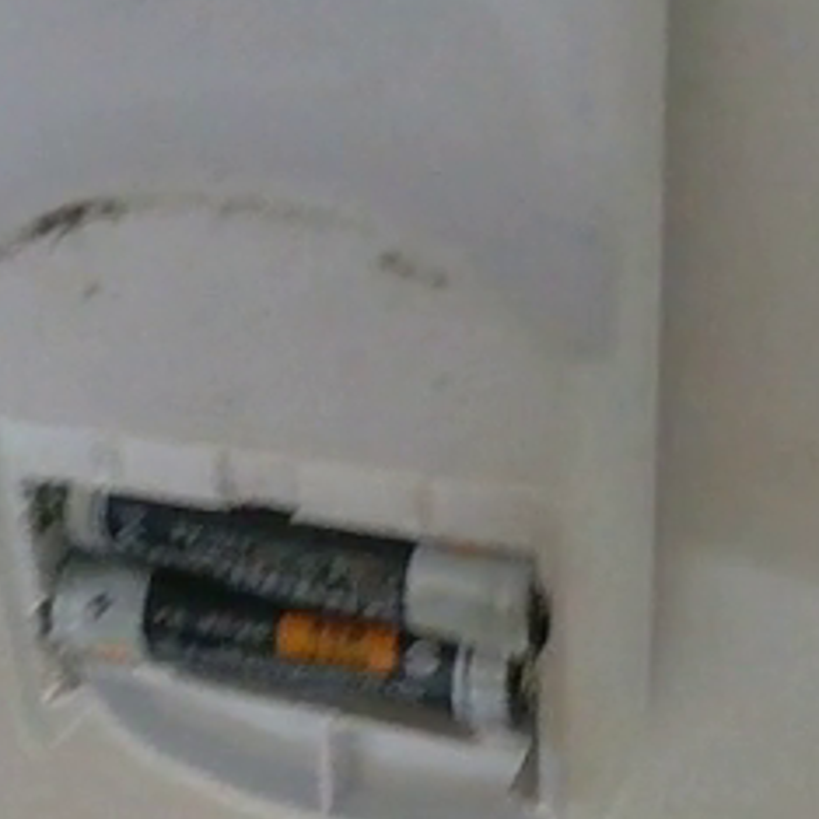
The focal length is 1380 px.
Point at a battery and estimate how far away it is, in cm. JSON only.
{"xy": [117, 614], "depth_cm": 11.6}
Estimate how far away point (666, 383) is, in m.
0.107
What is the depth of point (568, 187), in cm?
8.7
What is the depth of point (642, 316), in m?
0.099
